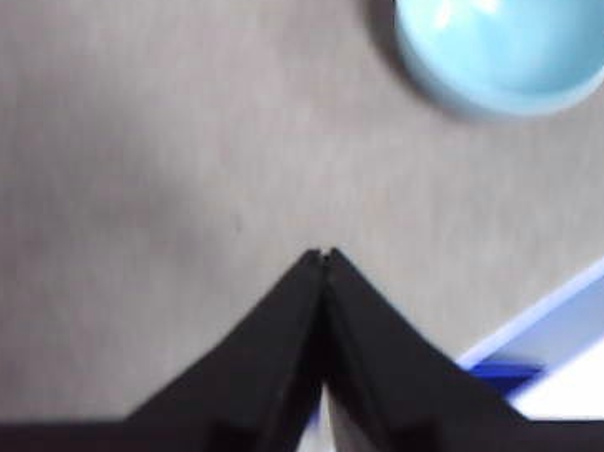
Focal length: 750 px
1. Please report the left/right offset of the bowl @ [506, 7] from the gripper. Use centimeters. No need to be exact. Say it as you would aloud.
Eleven centimetres right
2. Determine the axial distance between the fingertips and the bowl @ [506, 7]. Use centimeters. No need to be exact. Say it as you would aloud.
Thirty-three centimetres
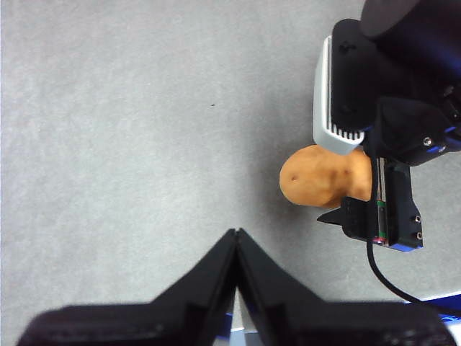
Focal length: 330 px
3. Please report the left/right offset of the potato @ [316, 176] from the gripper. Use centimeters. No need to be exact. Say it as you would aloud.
Seven centimetres right
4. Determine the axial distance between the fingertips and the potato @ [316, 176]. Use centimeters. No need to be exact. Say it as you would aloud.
Sixteen centimetres
